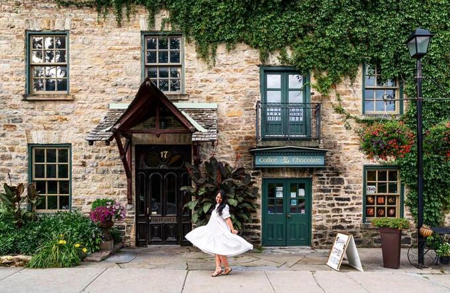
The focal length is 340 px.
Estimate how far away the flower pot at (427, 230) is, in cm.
734.8
